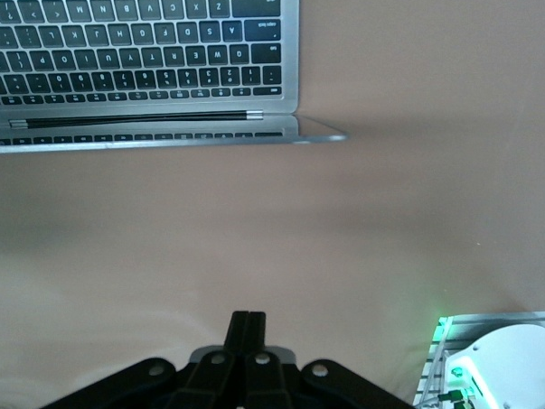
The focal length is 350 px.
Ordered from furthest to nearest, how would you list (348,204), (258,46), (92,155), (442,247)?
(442,247) → (348,204) → (92,155) → (258,46)

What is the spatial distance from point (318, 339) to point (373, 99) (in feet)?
1.09

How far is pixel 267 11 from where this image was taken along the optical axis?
0.962ft

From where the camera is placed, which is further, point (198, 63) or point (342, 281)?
point (342, 281)

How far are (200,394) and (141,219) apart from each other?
1.058ft

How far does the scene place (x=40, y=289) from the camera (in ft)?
1.40

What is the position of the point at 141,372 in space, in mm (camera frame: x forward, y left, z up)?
(107, 40, -52)

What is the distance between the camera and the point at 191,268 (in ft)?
1.39

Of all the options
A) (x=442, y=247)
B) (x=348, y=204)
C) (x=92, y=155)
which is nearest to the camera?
(x=92, y=155)

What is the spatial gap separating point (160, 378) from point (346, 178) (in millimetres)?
306

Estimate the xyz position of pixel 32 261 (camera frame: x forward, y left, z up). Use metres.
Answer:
(0.406, 0.280, -0.067)

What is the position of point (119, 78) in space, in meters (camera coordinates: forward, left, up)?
(0.313, 0.137, 0.114)

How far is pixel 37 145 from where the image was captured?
0.997ft

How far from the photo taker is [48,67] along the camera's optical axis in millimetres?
306

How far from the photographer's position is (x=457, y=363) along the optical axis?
51.1cm

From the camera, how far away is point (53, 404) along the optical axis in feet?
0.31

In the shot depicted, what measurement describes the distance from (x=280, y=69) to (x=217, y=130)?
0.08m

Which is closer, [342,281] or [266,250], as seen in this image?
[266,250]

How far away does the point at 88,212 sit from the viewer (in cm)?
38.0

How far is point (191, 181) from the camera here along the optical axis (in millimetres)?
369

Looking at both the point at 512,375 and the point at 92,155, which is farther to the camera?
the point at 512,375

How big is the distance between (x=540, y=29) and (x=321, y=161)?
9.09 inches

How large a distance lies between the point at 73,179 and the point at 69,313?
195mm
